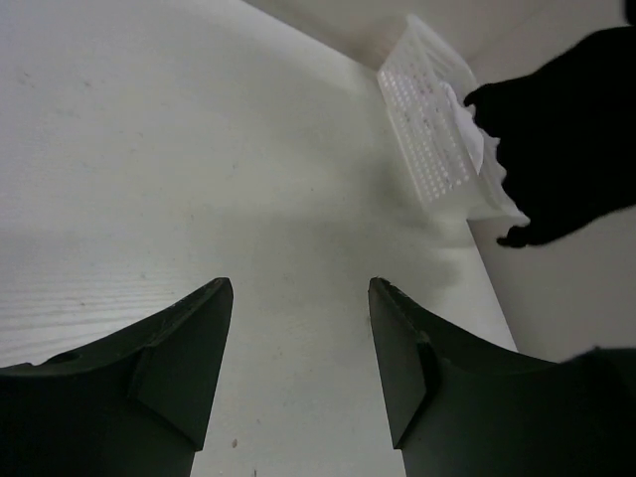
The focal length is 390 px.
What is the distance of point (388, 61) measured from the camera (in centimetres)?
65.7

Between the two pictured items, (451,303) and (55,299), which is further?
(451,303)

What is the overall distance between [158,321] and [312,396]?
0.267 meters

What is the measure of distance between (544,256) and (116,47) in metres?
0.707

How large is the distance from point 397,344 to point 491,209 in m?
0.534

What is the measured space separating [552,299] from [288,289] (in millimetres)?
544

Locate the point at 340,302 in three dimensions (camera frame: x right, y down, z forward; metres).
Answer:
(0.031, 0.061, 0.406)

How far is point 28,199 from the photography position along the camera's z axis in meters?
0.244

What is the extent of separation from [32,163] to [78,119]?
0.052 metres

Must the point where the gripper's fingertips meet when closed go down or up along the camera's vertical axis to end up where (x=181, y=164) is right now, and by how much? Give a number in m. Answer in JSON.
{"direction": "up", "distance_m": 0.085}

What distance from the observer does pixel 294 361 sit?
0.338 metres

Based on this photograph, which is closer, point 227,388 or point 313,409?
point 227,388

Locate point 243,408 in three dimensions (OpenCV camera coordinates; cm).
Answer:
(-5.0, 12.4, 29.0)

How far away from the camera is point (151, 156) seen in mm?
316

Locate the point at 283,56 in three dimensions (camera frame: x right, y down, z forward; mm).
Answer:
(-35, -249, 510)

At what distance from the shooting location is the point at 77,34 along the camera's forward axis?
311 millimetres

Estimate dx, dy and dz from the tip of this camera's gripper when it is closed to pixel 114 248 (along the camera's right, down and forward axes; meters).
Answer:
(-0.132, -0.013, 0.120)

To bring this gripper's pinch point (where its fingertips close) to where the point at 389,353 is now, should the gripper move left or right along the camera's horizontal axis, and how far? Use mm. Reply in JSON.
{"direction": "right", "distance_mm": 27}

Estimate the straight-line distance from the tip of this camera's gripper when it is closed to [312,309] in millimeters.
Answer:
231

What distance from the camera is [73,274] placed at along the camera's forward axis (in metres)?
0.245

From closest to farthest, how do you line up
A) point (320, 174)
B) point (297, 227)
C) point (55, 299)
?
point (55, 299)
point (297, 227)
point (320, 174)

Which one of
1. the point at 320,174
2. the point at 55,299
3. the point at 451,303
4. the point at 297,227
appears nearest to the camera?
the point at 55,299

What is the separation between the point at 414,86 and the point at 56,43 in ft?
1.614

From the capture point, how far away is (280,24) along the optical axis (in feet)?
1.750

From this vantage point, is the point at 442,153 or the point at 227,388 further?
the point at 442,153

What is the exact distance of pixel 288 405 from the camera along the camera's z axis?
0.317m

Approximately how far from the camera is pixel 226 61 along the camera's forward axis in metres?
0.425
